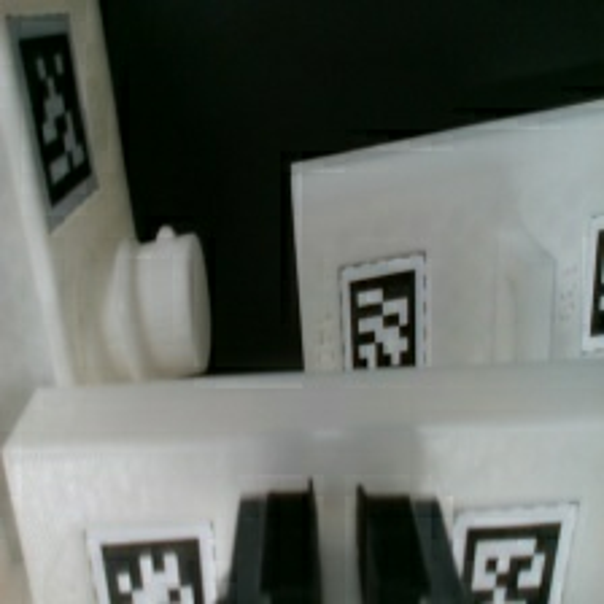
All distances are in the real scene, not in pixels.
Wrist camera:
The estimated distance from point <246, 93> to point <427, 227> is 58 mm.
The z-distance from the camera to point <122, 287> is 98 mm.
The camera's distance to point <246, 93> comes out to 126 mm.
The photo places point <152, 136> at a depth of 128 mm.
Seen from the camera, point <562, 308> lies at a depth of 130 mm.
